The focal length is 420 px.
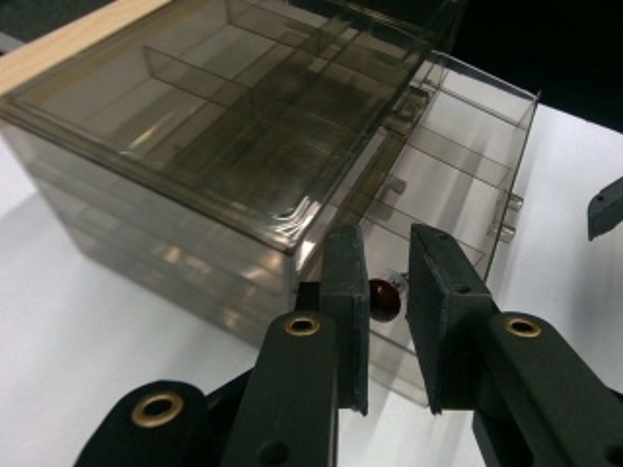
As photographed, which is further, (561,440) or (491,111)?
(491,111)

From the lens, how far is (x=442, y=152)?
27.1 centimetres

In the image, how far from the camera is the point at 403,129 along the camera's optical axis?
236 millimetres

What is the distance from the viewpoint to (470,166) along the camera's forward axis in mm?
272

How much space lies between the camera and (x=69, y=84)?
19.0cm

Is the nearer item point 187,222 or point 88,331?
point 187,222

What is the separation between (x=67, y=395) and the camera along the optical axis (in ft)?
0.68

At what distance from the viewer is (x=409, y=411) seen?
0.691 feet

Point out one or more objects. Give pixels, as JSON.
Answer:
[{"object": "small dark red bead", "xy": [384, 298]}, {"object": "box", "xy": [219, 117]}]

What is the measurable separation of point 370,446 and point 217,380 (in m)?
0.08

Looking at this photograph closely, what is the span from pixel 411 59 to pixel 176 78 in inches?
4.86

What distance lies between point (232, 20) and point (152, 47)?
0.07 metres

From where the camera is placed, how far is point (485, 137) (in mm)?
295

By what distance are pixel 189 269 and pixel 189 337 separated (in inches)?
2.12

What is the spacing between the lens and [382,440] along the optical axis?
20.2 cm

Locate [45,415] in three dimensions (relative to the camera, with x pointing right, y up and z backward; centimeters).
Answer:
(-12.0, -8.2, -20.1)

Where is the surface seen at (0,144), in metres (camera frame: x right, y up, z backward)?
(-0.202, 0.058, -0.293)

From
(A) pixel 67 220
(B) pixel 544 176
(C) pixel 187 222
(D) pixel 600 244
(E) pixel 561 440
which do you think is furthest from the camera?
(B) pixel 544 176
